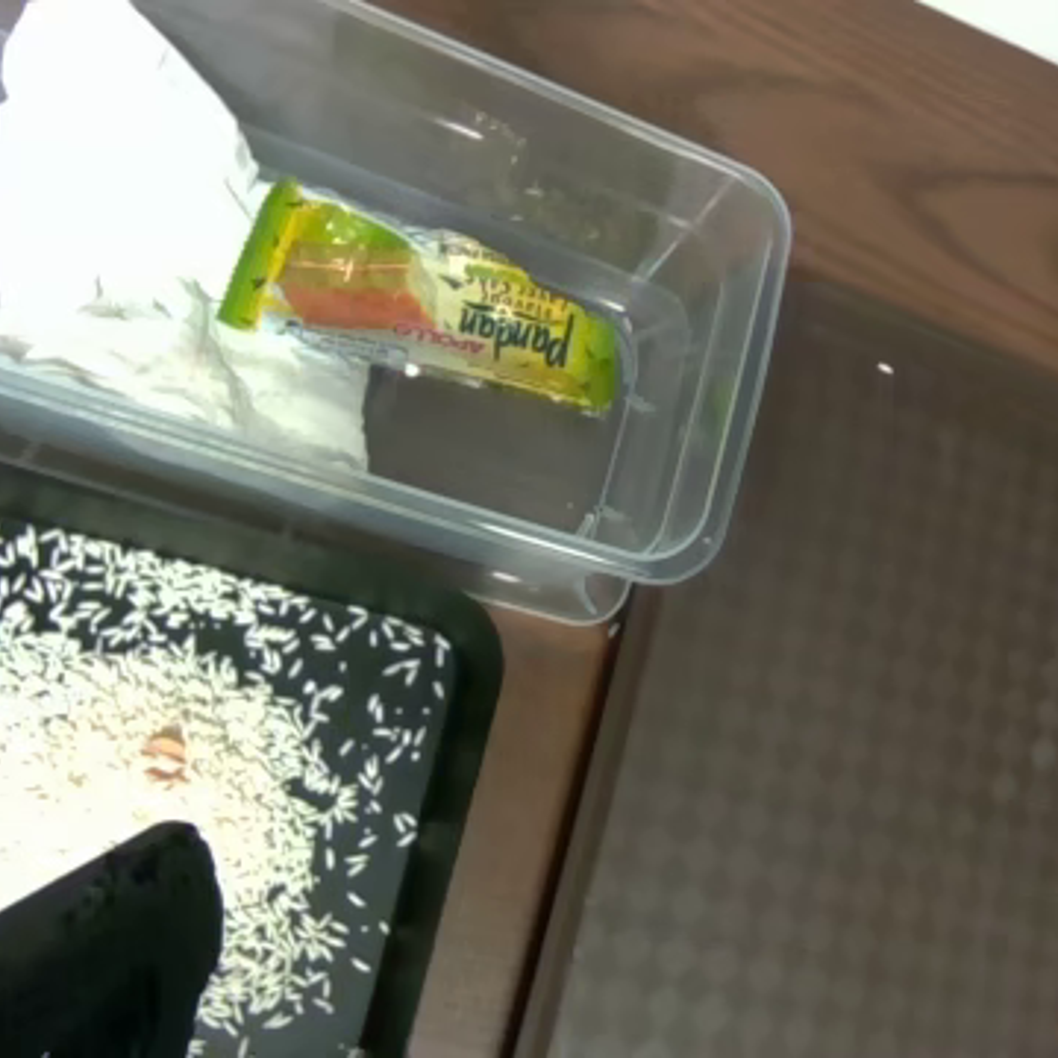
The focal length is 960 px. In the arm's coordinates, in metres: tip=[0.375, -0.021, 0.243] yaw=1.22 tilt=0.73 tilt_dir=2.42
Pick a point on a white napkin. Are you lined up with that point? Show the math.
White napkin: pixel (119, 189)
Going straight down, the gripper lands at: (403, 776)
Offset right in the picture ≈ -0.104 m
Offset up in the picture ≈ 0.180 m
Picture right, in the arm's axes = (cos(yaw), sin(yaw)) = (cos(1.22), sin(1.22)) = (0.344, 0.939)
Picture up, in the arm's axes = (-sin(yaw), cos(yaw)) = (-0.939, 0.344)
Move = offset right × picture right + offset up × picture up = -0.104 × (0.344, 0.939) + 0.180 × (-0.939, 0.344) = (-0.205, -0.036) m
Goal = tip + move = (0.375, -0.021) + (-0.205, -0.036) = (0.170, -0.057) m
Distance to move = √((-0.205)² + (-0.036)²) = 0.208 m
Lined up (within 0.02 m)? 0.208 ≥ 0.02, so no
